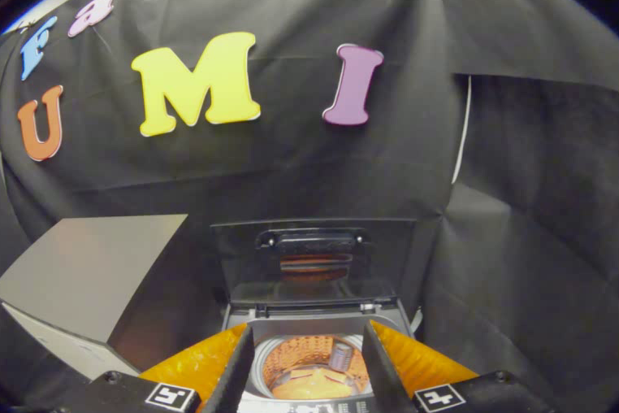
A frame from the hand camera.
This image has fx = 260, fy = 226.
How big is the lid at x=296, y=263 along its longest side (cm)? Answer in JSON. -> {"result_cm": 33.8}
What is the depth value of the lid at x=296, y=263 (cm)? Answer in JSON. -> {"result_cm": 45.1}
